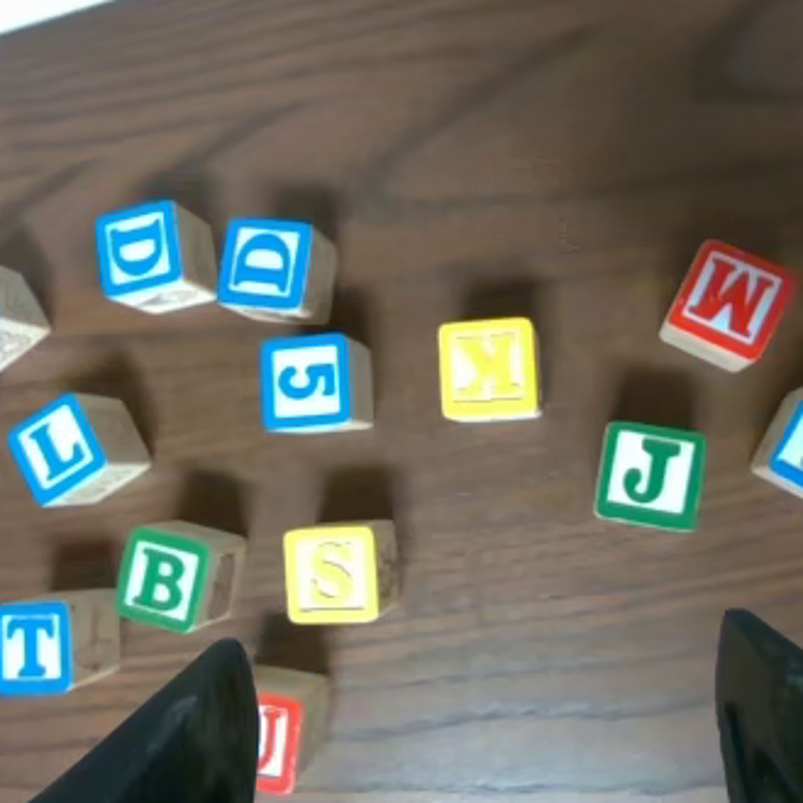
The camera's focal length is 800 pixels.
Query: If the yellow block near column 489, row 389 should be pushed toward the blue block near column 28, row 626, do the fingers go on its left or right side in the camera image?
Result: Right.
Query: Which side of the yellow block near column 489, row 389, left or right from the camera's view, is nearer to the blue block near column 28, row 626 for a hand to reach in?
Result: Left.
